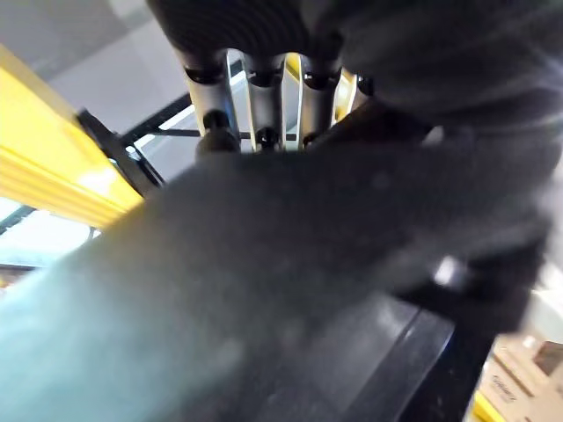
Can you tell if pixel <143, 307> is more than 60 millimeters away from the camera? yes
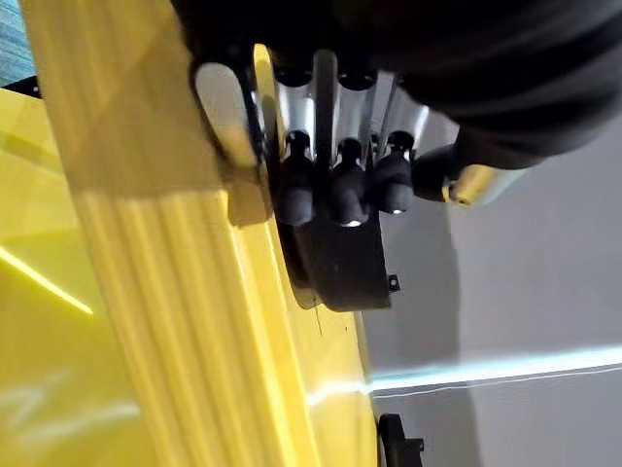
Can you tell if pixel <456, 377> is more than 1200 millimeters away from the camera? no
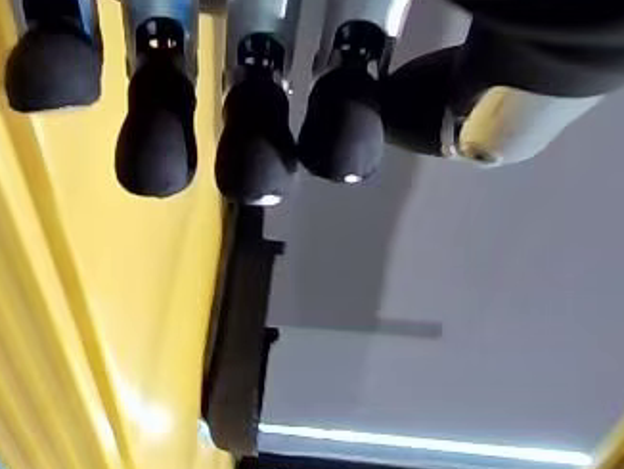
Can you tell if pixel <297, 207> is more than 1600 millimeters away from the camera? no
